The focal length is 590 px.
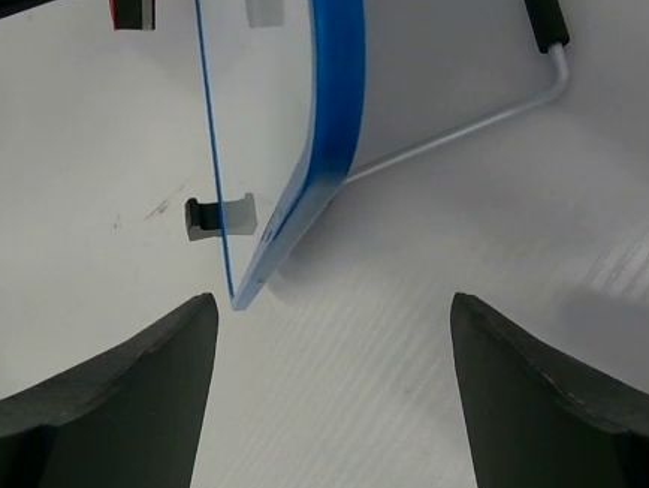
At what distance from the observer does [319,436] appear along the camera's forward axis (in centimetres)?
25.4

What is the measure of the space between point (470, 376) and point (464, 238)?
0.093 meters

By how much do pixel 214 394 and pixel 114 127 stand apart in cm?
18.4

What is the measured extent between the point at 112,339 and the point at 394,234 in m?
0.208

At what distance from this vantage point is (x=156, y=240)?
1.102ft

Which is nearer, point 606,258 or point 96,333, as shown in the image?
point 606,258

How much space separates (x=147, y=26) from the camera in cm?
24.4

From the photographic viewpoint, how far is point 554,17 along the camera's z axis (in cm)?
19.2

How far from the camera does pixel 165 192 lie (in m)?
0.334

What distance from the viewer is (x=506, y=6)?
209 millimetres

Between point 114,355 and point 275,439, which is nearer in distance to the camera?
point 114,355

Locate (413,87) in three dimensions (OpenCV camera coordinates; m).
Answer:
(0.036, -0.062, 0.232)

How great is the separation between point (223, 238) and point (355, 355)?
9.2cm

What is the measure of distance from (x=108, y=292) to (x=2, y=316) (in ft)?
0.491

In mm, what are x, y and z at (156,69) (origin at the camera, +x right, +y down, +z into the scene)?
(-100, -103, 347)

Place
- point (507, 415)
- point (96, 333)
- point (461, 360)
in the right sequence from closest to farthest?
point (507, 415)
point (461, 360)
point (96, 333)

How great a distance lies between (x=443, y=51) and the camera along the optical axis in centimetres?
22.4

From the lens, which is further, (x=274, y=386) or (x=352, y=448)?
(x=274, y=386)

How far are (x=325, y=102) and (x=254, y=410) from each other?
0.231 m

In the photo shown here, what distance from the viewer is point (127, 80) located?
366 millimetres

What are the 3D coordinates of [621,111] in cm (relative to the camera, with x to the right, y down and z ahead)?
(9.6, -4.3, 18.5)

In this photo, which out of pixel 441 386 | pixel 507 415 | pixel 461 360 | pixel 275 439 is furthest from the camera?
pixel 275 439

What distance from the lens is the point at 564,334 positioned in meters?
0.193
